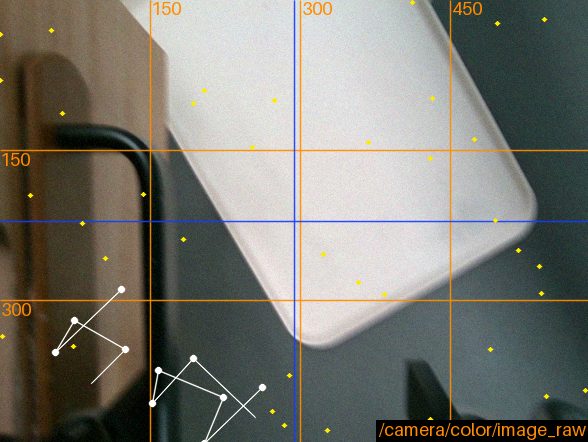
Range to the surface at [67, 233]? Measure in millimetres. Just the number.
137
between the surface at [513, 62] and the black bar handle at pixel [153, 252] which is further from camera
surface at [513, 62]
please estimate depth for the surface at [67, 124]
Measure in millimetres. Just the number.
137
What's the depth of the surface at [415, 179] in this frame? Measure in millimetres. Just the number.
381
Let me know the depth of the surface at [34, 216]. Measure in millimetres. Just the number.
126
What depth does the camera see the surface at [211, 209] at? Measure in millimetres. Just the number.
391
